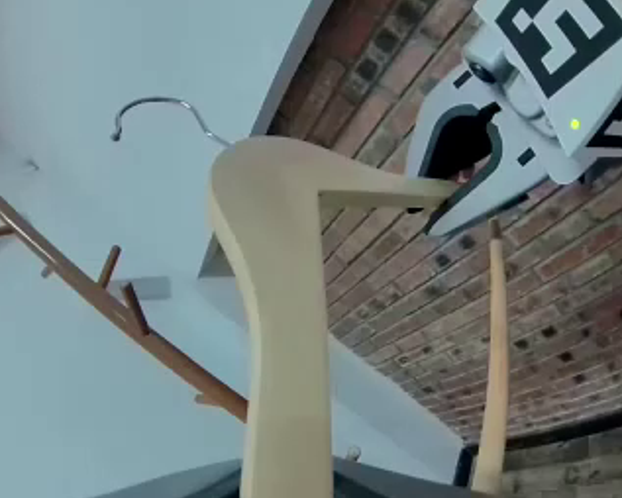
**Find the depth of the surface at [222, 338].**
38.2 in

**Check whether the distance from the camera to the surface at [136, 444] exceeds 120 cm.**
no

